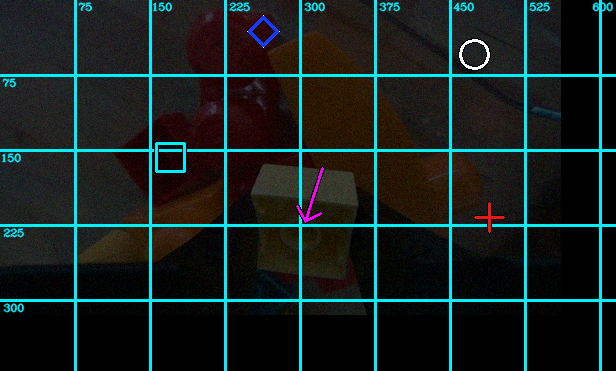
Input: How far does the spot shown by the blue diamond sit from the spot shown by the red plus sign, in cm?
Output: The spot shown by the blue diamond lies at a distance from the spot shown by the red plus sign of about 14.1 centimeters.
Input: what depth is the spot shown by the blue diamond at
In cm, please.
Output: In camera coordinates, the spot shown by the blue diamond has a depth of 11.8 centimeters.
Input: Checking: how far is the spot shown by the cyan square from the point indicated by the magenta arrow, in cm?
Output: The actual distance between the spot shown by the cyan square and the point indicated by the magenta arrow is close to 7.2 centimeters.
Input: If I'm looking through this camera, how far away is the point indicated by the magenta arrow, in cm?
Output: Relative to the camera, the point indicated by the magenta arrow sits at a depth of 9.0 centimeters.
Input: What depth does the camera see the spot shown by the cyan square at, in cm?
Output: Measured from the camera, the spot shown by the cyan square is 12.9 centimeters away.
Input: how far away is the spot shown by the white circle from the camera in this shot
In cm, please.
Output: Looking through the camera, the spot shown by the white circle is about 12.7 centimeters away.
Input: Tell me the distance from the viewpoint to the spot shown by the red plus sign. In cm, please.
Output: From the lens, the spot shown by the red plus sign is about 14.2 centimeters away.
